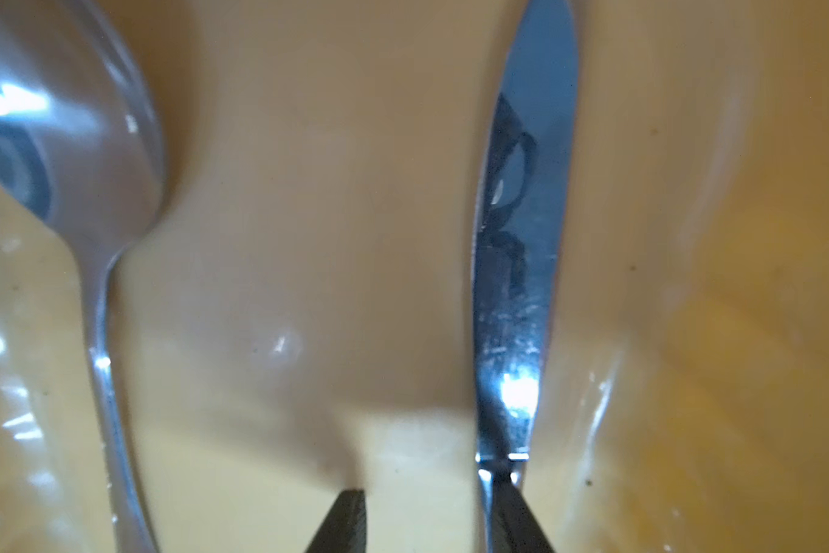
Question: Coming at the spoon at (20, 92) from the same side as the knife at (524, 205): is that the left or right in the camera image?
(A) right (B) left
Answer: (A) right

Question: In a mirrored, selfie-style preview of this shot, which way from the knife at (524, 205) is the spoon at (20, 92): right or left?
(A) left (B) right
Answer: (B) right

